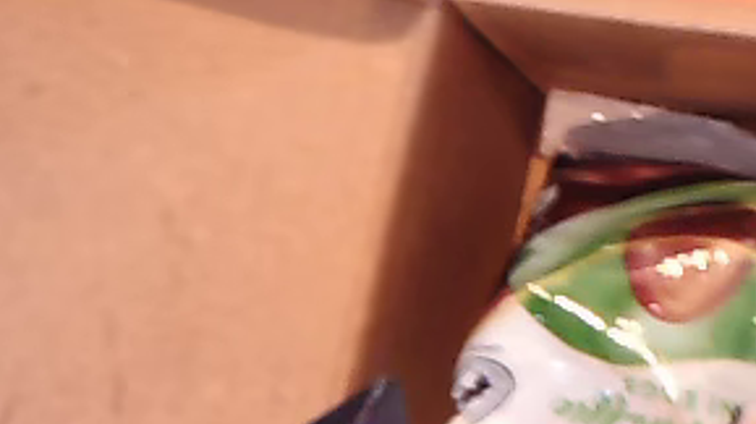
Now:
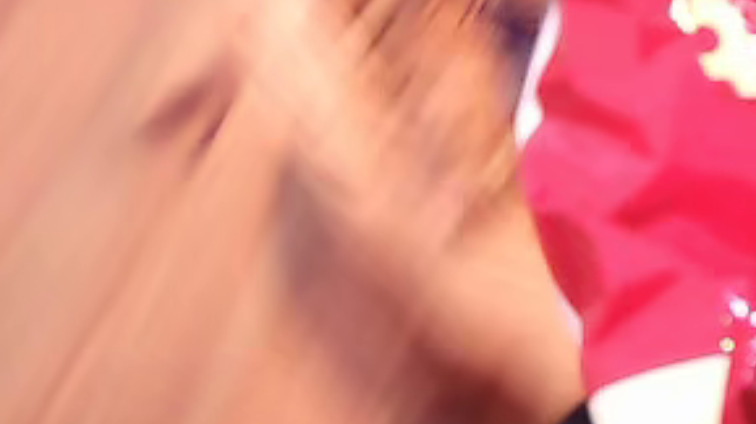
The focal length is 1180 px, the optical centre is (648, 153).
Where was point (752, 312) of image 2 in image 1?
moved
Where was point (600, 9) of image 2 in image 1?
moved
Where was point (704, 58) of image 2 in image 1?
moved
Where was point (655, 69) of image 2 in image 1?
moved
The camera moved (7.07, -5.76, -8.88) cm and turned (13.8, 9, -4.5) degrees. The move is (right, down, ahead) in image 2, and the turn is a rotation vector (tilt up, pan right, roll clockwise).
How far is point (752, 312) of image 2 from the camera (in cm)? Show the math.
Match in image 1: it moved, so can't triangulate
Depth by eye ≈ 10.5 cm
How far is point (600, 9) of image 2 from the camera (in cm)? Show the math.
Match in image 1: it moved, so can't triangulate
Depth by eye ≈ 11.6 cm
